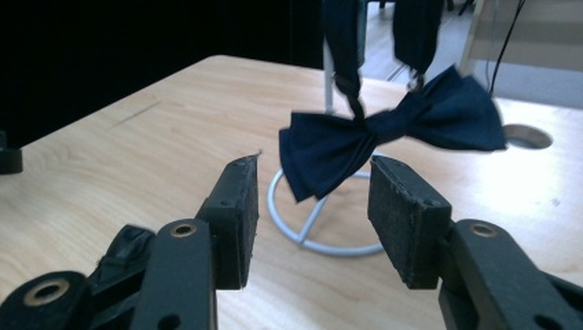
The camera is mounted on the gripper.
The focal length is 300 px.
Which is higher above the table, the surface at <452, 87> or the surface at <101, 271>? the surface at <452, 87>
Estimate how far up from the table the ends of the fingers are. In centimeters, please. 12.4 centimetres
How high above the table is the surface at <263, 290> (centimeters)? 0.0 centimetres
